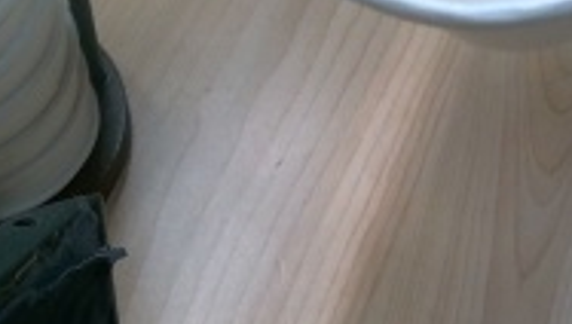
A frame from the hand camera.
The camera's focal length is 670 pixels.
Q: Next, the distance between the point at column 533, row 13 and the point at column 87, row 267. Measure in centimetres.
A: 6.0
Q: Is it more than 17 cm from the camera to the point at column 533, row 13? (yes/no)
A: No
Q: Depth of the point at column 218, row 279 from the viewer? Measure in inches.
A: 8.6
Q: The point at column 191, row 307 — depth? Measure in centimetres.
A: 21.4
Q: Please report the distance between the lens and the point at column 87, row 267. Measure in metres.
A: 0.085
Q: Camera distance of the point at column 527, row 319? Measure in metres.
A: 0.214
